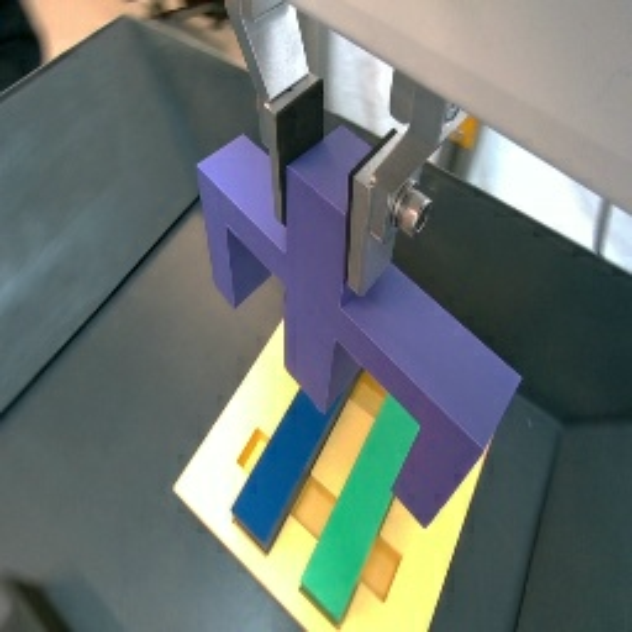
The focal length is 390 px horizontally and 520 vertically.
Camera-to-pixel (154, 196) range?
Answer: 54.9 cm.
I'm trying to tell which is farther from the camera, pixel (156, 149) or pixel (415, 243).
Answer: Pixel (156, 149).
Would you say pixel (628, 230) or pixel (299, 364) is farther from the camera?
Answer: Pixel (628, 230).
Is the separation between pixel (332, 334) and the camera under 22 cm?
Answer: Yes.
Need depth of pixel (527, 371) from the camera.
Answer: 43.2 cm.
Next, the distance between pixel (156, 149) and pixel (415, 243).
Answer: 37.9 cm.
